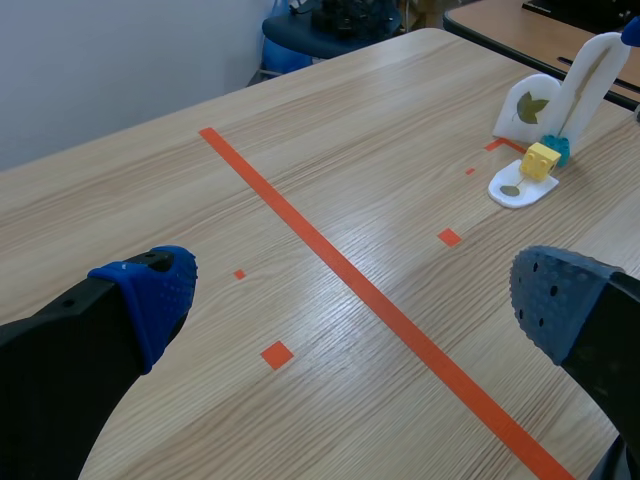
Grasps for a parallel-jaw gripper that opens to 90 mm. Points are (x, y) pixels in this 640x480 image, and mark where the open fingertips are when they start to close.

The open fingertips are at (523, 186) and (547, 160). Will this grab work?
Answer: Yes

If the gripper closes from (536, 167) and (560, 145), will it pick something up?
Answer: No

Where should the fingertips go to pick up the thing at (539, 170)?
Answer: [[515, 155], [553, 189]]

